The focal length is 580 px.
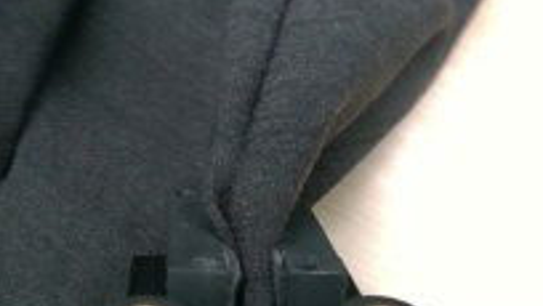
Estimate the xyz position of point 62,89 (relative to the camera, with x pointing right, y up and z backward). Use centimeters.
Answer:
(-6.0, 1.8, -15.9)

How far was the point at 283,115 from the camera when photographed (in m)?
0.096

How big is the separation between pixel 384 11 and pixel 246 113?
0.035 metres

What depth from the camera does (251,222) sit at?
0.089 m

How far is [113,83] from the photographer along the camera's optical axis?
158mm

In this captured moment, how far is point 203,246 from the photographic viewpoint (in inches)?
3.36

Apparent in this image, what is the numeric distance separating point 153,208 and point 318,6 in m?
0.058

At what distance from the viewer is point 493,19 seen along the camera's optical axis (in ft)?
0.584

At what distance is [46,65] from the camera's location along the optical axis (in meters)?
0.159

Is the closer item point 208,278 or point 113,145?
point 208,278

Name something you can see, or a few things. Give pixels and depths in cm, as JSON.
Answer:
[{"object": "fabric", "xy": [240, 174], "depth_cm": 9.3}]

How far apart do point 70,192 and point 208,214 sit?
62mm

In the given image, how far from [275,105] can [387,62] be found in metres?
0.029

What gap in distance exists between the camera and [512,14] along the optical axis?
7.06 inches

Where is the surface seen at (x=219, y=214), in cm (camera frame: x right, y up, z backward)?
(-0.9, -1.0, -9.2)

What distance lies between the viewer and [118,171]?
14.3 cm

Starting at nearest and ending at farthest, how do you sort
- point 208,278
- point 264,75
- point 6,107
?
point 208,278 < point 264,75 < point 6,107

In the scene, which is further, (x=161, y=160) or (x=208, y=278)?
(x=161, y=160)
